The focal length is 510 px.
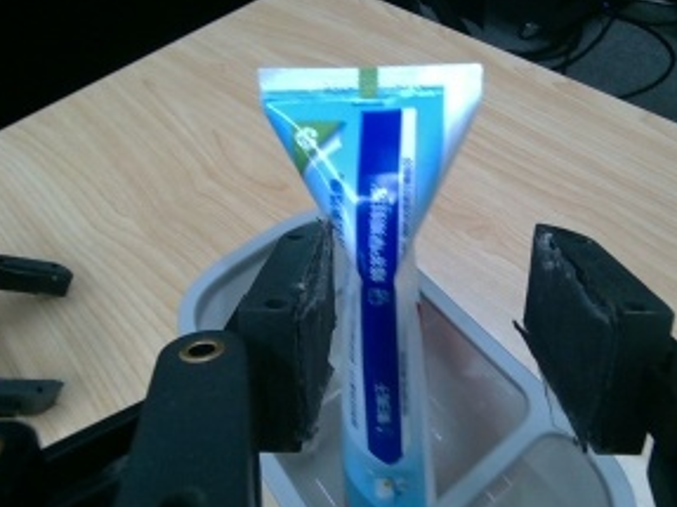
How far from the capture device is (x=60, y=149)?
43.3cm

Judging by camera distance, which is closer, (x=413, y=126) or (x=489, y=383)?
(x=413, y=126)

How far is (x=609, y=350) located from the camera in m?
0.07

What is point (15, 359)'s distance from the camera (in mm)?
321

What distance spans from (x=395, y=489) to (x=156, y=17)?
761 millimetres

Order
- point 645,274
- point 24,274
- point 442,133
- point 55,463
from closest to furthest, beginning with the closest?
point 55,463 < point 442,133 < point 645,274 < point 24,274

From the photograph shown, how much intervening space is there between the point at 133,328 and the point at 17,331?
2.90 inches

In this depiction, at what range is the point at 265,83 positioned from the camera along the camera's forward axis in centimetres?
13.7

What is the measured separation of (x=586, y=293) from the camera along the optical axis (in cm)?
7.8

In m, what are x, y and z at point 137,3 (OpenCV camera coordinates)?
(-0.267, -0.337, 0.713)

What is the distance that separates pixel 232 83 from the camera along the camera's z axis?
458 millimetres

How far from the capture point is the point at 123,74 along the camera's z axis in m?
0.49

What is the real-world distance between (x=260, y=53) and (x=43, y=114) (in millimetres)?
194

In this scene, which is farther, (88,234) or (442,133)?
(88,234)

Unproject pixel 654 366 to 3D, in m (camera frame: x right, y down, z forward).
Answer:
(0.046, 0.016, 0.069)

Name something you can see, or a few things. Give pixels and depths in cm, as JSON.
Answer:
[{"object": "tube", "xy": [378, 236], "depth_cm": 12.6}, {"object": "container", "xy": [600, 496], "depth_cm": 12.9}]

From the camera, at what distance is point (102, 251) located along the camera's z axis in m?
0.36

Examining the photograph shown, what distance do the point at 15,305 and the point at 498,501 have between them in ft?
1.06
